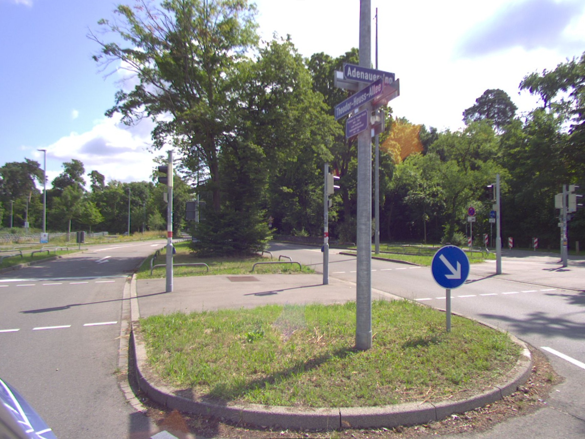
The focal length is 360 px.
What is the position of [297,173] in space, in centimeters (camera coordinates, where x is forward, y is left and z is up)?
(3947, -56, 481)

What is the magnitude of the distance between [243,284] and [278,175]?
10.4 m

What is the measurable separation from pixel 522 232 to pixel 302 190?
2379cm

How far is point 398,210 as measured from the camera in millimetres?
53400

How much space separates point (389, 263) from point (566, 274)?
277 inches

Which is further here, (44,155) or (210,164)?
(44,155)

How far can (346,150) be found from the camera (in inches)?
1417

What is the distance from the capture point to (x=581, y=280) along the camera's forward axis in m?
11.0

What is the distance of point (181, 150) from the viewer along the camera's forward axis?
2357 centimetres

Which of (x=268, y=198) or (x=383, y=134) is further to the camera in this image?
(x=268, y=198)

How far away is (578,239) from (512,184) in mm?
7933

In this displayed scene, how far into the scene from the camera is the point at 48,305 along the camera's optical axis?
8231 mm

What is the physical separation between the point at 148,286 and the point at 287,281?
418 centimetres

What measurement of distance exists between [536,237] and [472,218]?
866cm

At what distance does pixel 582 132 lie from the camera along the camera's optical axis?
1292 inches

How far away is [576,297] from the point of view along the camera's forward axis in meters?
8.56

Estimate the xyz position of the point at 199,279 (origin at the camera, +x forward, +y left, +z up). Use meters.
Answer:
(12.08, 3.06, -1.92)

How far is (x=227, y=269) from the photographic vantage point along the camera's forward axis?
585 inches

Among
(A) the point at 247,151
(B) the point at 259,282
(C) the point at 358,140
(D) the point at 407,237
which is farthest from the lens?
(D) the point at 407,237

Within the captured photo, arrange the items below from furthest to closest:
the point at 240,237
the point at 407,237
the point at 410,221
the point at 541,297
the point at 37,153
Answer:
the point at 407,237 → the point at 410,221 → the point at 37,153 → the point at 240,237 → the point at 541,297

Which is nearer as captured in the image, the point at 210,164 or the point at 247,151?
the point at 210,164

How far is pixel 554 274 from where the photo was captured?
12.6 m

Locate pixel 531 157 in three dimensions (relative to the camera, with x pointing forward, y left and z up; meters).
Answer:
(31.22, -20.83, 5.22)
